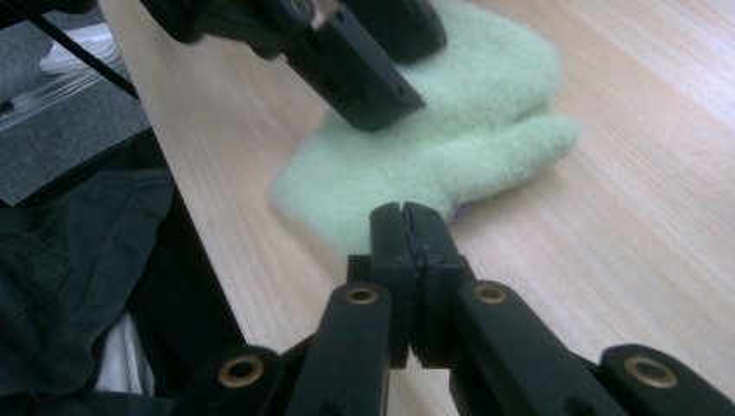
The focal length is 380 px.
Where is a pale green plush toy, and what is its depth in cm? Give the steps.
Position in the image: (475, 143)
Endpoints: (336, 246), (539, 40)
Apparent span = √((539 − 336)² + (246 − 40)²) = 289 px
Actual span ≈ 10.2 cm
Distance from the camera = focal length × actual span / apparent span = 380 × 10.2 / 289 = 13.4 cm
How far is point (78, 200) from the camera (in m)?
0.26
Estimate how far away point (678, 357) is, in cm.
10.9
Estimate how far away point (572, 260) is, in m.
0.12
